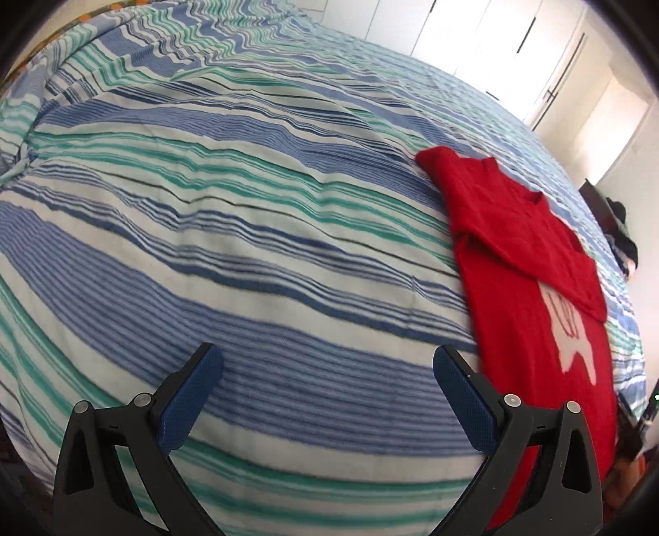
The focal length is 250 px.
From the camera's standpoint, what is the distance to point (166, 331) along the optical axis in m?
0.102

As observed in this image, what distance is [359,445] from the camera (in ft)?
0.319

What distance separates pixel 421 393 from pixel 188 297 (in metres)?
0.132

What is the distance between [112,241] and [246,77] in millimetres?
290

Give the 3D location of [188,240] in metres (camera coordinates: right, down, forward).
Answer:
(-0.081, -0.019, 0.133)

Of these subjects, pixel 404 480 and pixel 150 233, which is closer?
pixel 404 480

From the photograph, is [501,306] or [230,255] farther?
[501,306]

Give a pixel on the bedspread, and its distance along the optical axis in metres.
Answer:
(246, 230), 0.147 metres

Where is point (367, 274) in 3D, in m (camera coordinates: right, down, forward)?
(0.025, 0.001, 0.152)

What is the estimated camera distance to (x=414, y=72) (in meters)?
0.687

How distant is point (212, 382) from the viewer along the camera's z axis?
0.293 ft

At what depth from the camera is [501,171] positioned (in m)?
0.324

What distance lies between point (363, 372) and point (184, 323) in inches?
3.56

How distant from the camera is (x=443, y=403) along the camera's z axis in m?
0.116

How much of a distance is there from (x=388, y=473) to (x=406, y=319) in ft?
0.286

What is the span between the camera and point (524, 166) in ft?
1.315

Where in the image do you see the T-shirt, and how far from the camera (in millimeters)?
(531, 288), 181 millimeters

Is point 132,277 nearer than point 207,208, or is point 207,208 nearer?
point 132,277

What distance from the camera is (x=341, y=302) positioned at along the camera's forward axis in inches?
5.38
